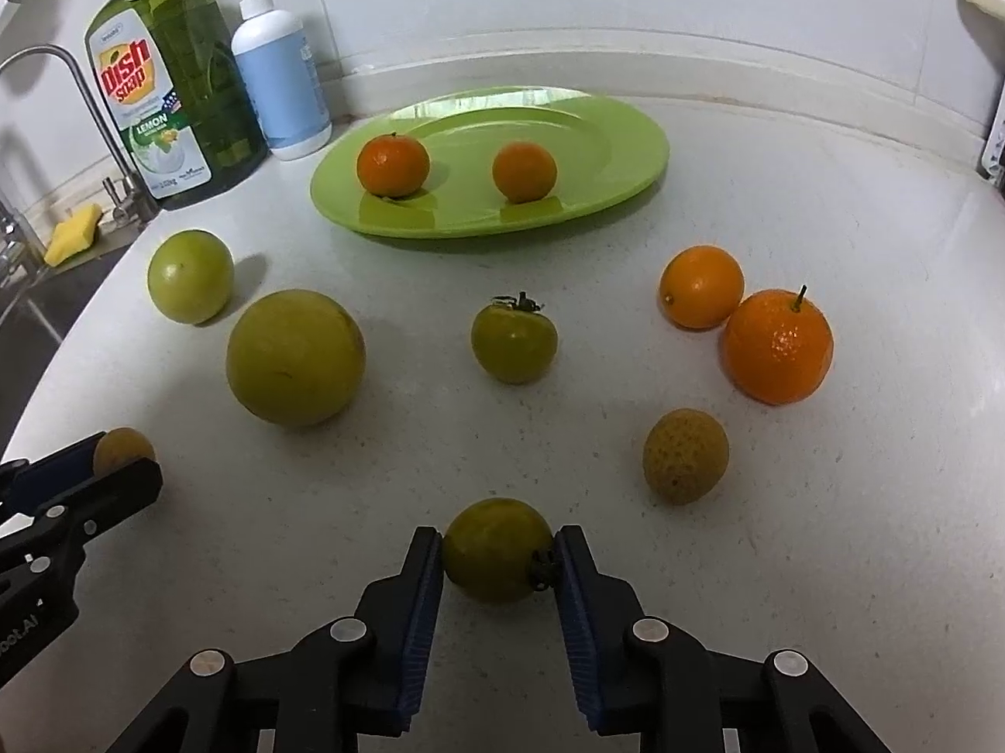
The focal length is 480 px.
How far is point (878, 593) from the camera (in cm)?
10.9
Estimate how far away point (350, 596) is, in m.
0.13
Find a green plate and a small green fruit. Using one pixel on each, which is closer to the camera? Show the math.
Green plate: pixel (607, 135), depth ≈ 26.6 cm
Small green fruit: pixel (497, 549), depth ≈ 10.9 cm
Depths: 10.9 < 26.6
Answer: small green fruit
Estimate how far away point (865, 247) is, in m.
0.20
